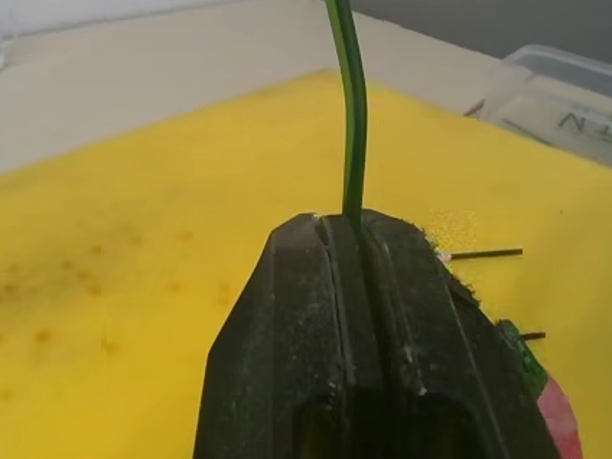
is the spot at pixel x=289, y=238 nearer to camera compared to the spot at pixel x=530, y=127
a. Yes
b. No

a

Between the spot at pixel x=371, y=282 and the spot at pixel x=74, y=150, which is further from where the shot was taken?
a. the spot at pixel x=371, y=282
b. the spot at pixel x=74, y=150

b

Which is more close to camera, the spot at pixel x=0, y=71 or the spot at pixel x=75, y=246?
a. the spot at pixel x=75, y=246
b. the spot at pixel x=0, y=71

a

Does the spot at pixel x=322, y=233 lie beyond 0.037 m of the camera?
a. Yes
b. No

a

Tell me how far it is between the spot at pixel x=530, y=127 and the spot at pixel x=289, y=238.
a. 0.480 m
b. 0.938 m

a

